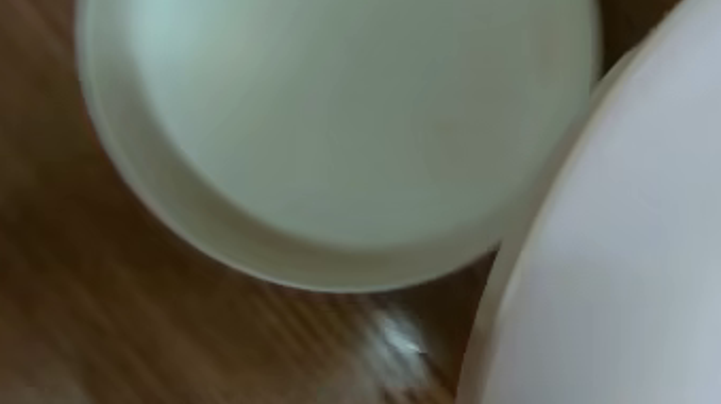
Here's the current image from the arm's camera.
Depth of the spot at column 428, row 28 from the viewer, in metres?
Looks like 0.272 metres.

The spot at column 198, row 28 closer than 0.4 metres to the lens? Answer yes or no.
Yes.

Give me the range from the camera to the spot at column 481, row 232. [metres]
I'd estimate 0.263 metres.

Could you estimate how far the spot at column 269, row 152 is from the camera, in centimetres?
The spot at column 269, row 152 sits about 27.1 centimetres away.

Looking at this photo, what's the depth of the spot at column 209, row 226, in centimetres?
About 26.3 centimetres from the camera.

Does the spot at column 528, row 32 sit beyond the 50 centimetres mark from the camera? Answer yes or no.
No.

